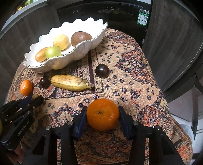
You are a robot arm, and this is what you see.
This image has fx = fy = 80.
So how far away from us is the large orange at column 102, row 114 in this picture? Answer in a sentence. I'd estimate 9.0 centimeters.
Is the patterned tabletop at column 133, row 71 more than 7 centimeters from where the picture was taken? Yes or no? Yes
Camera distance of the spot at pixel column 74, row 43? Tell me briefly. Maybe 17.5 centimeters.
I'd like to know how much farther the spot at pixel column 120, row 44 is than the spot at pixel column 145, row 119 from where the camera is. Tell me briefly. About 10.2 centimeters further away.
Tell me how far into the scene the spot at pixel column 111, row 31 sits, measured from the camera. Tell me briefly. Estimated at 27.0 centimeters.
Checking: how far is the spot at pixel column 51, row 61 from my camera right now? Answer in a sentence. It's roughly 10.9 centimeters from the lens.
